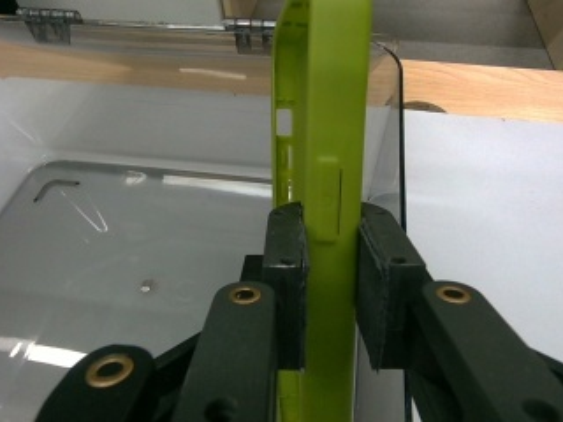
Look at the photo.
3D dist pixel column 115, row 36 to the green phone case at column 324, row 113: 0.158 m
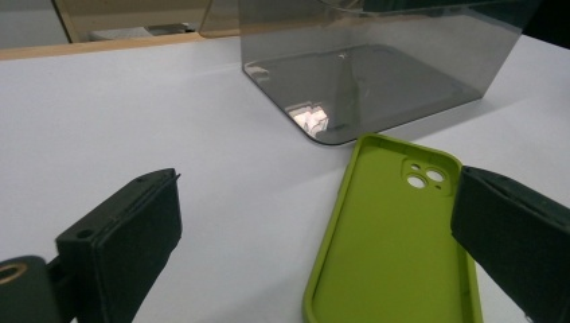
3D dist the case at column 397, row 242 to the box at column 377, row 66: 0.116 m
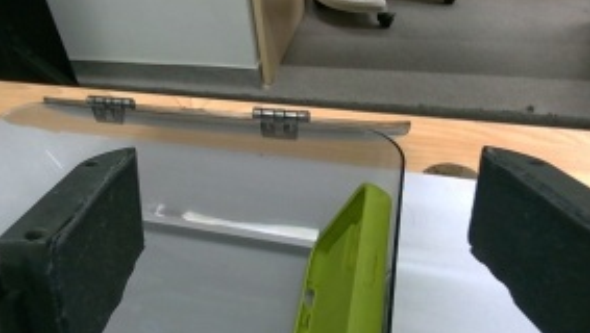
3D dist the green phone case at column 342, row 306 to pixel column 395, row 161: 0.068 m
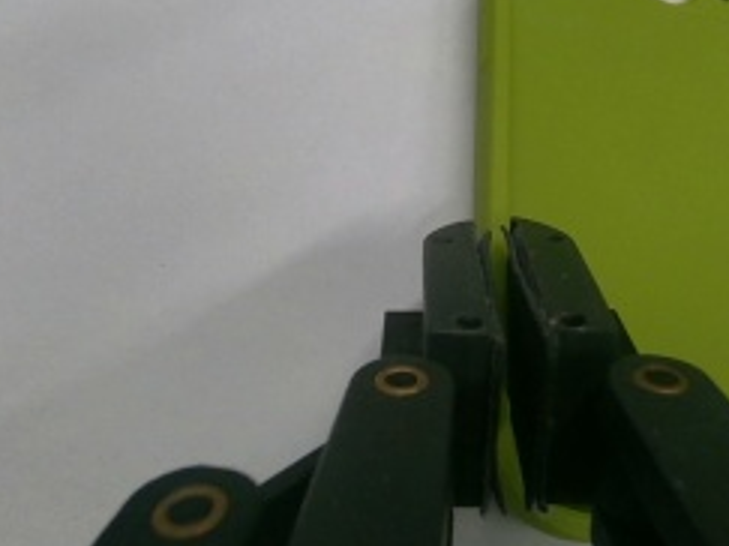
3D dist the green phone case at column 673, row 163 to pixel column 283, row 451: 0.089 m
